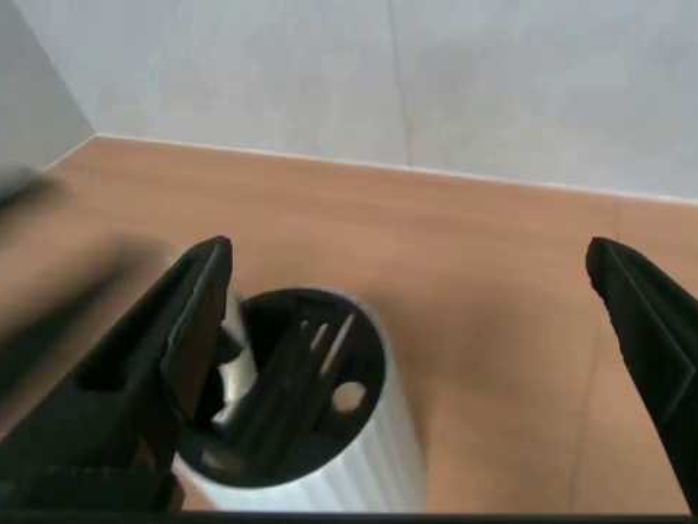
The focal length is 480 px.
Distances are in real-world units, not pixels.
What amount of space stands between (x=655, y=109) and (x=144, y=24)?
797 mm

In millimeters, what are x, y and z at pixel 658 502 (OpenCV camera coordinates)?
(262, 204, 386)

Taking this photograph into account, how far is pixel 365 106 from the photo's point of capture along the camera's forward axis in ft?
2.38

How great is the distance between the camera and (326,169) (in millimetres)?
840

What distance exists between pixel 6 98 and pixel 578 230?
106.1 cm

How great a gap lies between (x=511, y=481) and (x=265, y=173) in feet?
2.15

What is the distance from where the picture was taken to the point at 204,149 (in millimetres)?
993

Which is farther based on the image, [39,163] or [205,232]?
[39,163]

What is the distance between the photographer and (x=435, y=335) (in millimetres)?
562

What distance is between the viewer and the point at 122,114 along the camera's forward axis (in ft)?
3.43

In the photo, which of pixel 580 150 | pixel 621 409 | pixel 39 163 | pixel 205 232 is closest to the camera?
pixel 621 409

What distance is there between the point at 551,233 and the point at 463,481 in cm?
35.9

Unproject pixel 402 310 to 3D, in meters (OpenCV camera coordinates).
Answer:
(0.068, 0.062, 0.601)

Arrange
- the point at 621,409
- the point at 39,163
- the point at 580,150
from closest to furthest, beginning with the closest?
the point at 621,409, the point at 580,150, the point at 39,163

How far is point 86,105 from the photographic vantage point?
3.556 ft

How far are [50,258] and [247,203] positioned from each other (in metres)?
0.37

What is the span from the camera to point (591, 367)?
490mm

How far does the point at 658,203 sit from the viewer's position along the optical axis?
60.5 cm

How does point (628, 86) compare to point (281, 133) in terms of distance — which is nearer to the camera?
point (628, 86)

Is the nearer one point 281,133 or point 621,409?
point 621,409

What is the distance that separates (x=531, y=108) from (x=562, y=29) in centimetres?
10.3

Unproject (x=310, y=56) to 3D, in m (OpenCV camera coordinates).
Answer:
(-0.056, -0.306, 0.709)

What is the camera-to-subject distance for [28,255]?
90.3 cm
